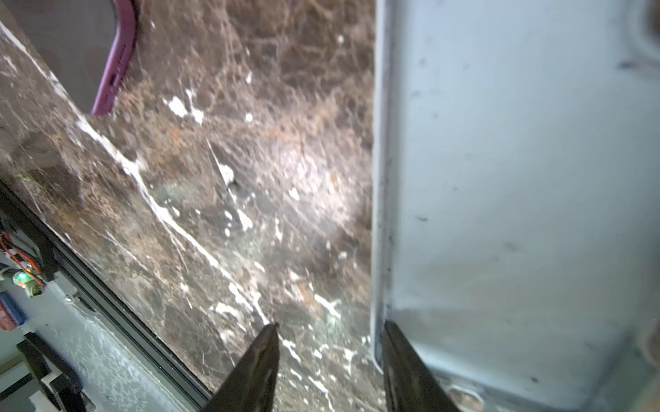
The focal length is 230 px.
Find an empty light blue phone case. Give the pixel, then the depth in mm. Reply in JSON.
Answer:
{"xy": [517, 179], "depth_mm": 63}

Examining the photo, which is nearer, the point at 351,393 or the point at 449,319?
the point at 449,319

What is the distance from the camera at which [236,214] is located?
115 millimetres

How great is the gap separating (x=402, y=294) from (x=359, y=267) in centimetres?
1.9

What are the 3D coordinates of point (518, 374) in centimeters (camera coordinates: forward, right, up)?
(8.4, 6.9, -5.8)

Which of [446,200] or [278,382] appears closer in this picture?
[446,200]

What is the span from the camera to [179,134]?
11.1cm

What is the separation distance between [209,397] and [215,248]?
0.175 m

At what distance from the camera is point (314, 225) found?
97 millimetres

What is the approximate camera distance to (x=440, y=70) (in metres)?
0.062

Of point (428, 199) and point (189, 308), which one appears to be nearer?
point (428, 199)

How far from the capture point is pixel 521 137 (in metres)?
0.060

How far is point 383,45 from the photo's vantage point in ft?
0.215

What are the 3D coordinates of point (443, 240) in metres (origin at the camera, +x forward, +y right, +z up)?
(0.078, 0.038, -0.011)

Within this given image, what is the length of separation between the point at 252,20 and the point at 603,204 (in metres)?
0.113

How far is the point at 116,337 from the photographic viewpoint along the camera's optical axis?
0.253 m

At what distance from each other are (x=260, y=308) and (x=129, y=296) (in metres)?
0.166

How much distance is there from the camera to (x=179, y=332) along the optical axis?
0.193m
